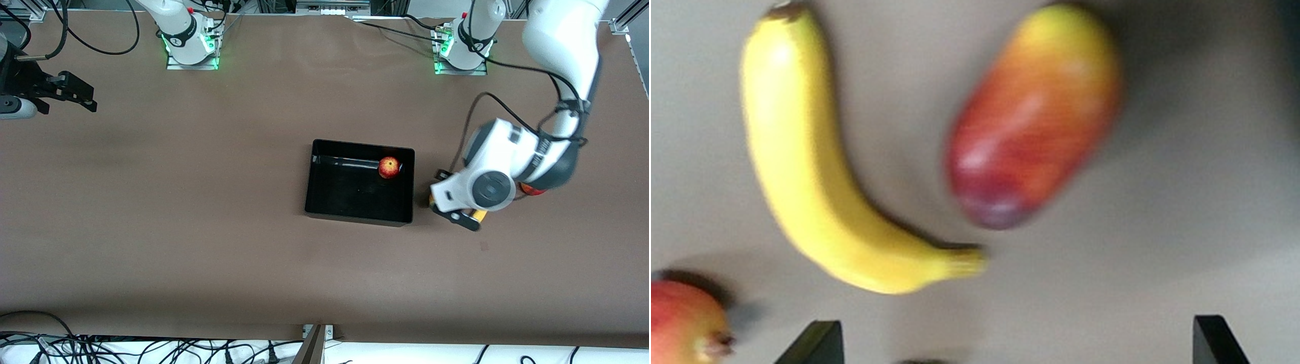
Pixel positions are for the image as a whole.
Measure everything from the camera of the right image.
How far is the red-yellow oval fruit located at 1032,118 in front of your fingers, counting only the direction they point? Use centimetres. Close to 9.8 centimetres.
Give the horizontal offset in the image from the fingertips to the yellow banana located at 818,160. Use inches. Just about 4.6 inches to the left.
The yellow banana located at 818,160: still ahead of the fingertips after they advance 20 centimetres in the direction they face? No.
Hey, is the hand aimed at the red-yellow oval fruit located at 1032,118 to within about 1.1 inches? No.
